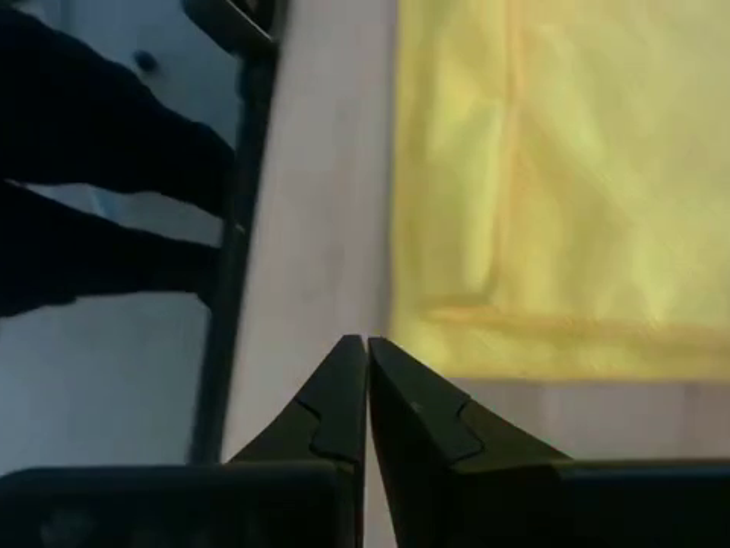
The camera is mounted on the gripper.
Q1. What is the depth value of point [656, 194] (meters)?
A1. About 0.183 meters

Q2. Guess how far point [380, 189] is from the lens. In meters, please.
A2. About 0.225 meters

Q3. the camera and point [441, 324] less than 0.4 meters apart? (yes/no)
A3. Yes

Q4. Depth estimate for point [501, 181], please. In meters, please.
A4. About 0.205 meters

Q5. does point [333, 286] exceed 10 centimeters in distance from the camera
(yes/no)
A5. Yes

